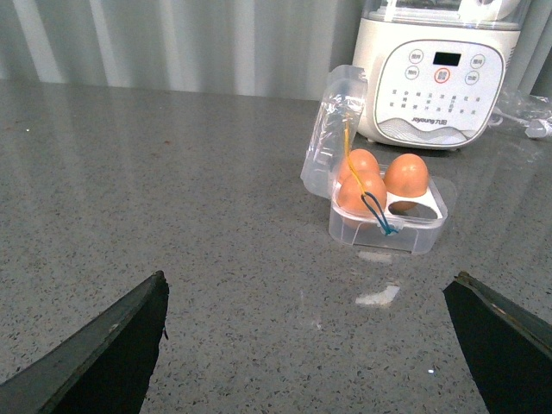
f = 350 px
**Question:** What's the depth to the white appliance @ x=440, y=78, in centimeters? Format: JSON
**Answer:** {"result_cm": 44.4}

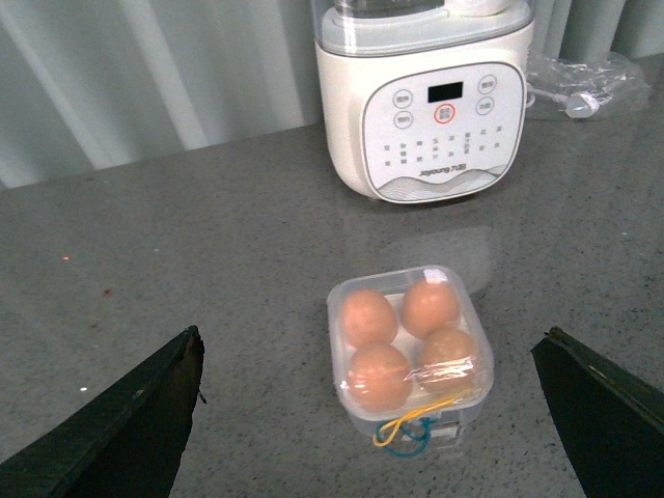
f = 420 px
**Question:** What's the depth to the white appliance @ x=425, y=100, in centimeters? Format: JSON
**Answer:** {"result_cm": 36.9}

